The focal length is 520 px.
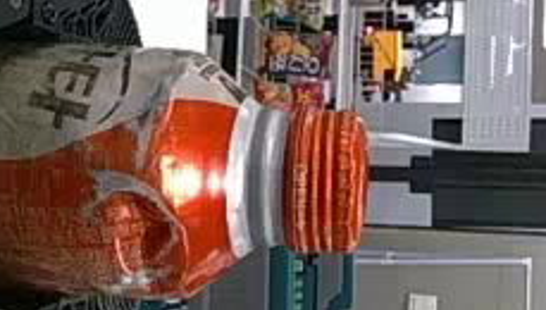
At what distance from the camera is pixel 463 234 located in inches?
85.69

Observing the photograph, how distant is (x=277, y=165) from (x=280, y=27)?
4.910ft

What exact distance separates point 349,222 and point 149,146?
5.1 centimetres

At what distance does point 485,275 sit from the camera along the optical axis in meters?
2.136

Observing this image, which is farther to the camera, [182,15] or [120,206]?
[182,15]

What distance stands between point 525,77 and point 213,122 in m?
1.530

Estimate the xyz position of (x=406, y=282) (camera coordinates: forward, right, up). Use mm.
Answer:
(2233, 596, -568)

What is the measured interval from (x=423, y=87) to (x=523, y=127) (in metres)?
6.819

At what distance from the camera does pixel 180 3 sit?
0.711m

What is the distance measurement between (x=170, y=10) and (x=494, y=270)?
1928 mm

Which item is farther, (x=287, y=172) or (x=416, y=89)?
(x=416, y=89)

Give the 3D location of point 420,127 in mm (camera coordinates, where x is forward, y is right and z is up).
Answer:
(2170, 638, 118)

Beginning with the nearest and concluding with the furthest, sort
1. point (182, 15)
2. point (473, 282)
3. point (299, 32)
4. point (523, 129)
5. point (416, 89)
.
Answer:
point (182, 15), point (523, 129), point (299, 32), point (473, 282), point (416, 89)

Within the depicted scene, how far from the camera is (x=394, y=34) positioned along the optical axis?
7.575m

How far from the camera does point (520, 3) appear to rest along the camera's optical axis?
1.450m

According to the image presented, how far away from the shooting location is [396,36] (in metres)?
7.577

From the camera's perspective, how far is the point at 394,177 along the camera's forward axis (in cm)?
149.8

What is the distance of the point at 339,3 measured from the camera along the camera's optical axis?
4.420 feet

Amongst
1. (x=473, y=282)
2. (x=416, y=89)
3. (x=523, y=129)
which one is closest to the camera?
(x=523, y=129)

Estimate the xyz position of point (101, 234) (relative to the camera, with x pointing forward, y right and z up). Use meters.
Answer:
(0.120, -0.038, -0.018)

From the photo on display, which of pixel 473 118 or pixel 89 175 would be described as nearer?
pixel 89 175

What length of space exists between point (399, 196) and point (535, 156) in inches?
34.36

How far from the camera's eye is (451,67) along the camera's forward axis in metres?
8.000
